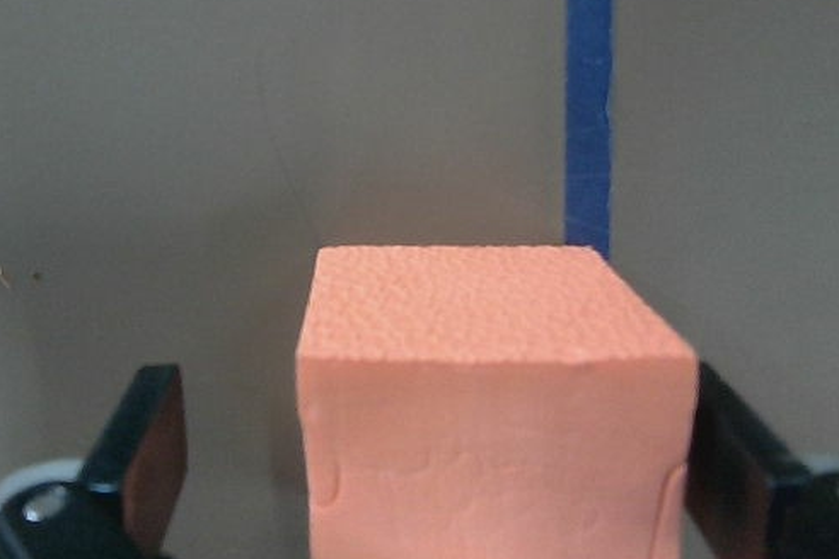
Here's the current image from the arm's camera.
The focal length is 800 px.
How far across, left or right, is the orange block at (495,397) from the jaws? Right by 0.3 inches.
